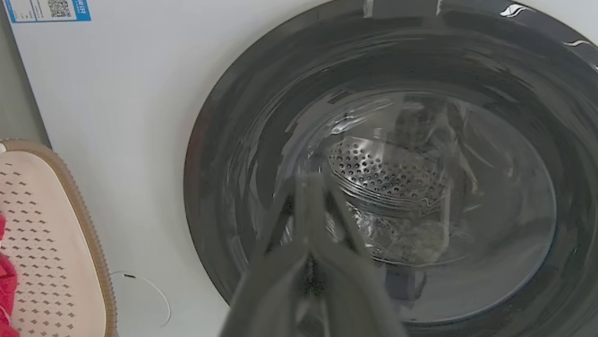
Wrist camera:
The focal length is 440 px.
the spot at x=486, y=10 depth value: 35 cm
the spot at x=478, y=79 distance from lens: 39 cm
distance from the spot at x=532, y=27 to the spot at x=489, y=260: 26 cm
